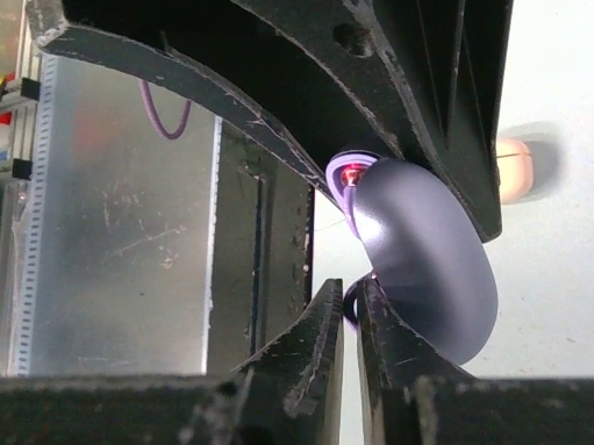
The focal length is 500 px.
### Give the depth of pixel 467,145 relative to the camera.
~13.6 centimetres

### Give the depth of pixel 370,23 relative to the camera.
~9.6 centimetres

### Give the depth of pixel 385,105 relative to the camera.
~11.3 centimetres

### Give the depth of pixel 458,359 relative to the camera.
~12.1 centimetres

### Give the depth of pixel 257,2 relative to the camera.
~9.4 centimetres

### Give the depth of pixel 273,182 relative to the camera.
~49.8 centimetres

